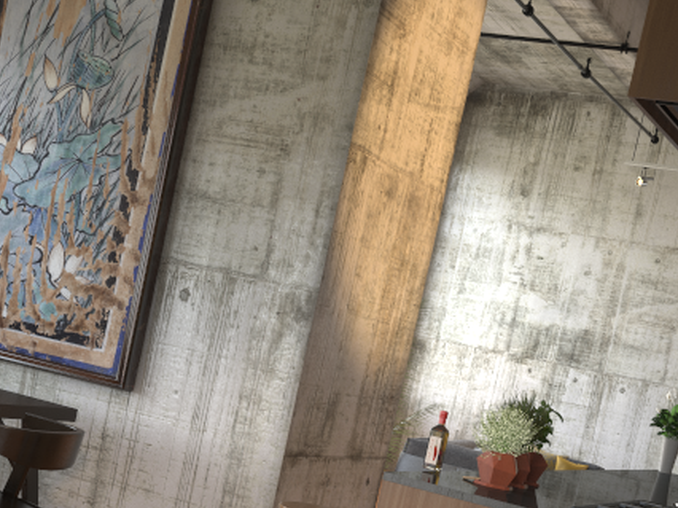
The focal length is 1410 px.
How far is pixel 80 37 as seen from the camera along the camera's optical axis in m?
8.23

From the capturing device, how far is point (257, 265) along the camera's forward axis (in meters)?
7.65

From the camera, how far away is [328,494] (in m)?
8.08

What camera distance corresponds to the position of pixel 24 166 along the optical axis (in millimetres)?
8273

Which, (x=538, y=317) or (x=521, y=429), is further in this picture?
(x=538, y=317)

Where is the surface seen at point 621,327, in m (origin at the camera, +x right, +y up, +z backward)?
(3.51, -0.94, -18.09)

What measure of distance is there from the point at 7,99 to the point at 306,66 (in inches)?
75.4

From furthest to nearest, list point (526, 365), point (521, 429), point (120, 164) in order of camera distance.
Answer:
point (526, 365) > point (120, 164) > point (521, 429)

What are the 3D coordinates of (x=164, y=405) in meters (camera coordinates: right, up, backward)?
(-0.96, -0.83, -7.76)

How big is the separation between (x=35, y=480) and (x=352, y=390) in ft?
6.54

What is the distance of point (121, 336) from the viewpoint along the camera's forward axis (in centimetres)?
786

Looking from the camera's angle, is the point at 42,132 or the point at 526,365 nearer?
the point at 42,132

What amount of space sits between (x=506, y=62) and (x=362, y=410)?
10.1 metres

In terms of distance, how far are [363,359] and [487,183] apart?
11.1m

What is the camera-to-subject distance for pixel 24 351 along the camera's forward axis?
319 inches

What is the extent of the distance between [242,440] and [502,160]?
1197 centimetres

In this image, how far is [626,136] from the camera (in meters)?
18.4

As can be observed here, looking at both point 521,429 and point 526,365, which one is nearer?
point 521,429

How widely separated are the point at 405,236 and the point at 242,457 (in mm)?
1744

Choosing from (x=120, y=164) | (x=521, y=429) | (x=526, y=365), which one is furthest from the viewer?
(x=526, y=365)

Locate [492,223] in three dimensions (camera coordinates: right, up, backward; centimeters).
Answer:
(199, 37, -1894)

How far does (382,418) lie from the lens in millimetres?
8633

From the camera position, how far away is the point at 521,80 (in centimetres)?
1863
